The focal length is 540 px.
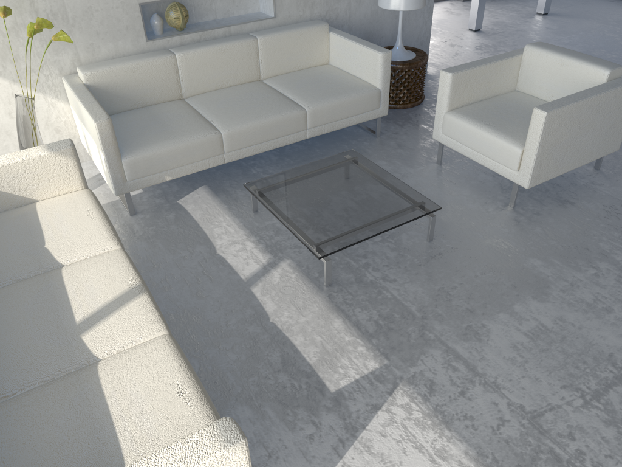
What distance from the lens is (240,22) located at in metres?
3.73

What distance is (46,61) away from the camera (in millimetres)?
3174

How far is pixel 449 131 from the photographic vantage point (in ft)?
10.5

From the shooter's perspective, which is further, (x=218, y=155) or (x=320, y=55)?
(x=320, y=55)

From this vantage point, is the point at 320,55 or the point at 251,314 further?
the point at 320,55

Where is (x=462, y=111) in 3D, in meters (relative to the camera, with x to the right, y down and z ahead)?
(0.89, -0.72, 3.17)

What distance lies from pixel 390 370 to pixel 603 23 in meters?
5.49

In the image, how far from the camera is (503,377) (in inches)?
81.7

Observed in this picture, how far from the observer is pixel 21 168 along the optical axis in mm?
2404

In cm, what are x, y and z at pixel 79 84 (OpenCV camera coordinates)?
(-133, -85, 310)

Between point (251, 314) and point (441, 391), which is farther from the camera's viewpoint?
point (251, 314)

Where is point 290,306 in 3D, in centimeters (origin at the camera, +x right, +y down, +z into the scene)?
(-9, 33, 243)

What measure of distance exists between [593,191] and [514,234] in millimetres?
700

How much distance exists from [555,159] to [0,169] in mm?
2710

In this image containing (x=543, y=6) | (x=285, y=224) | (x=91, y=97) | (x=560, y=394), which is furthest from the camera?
(x=543, y=6)

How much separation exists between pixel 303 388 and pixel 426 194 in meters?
1.54

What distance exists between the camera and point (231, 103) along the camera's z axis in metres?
3.36

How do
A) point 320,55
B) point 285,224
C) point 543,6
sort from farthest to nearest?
point 543,6, point 320,55, point 285,224

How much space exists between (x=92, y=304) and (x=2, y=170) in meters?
0.91

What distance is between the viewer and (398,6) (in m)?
3.76

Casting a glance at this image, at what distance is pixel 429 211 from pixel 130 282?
4.77ft

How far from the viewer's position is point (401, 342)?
7.33 ft

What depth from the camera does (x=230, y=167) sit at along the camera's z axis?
348 centimetres
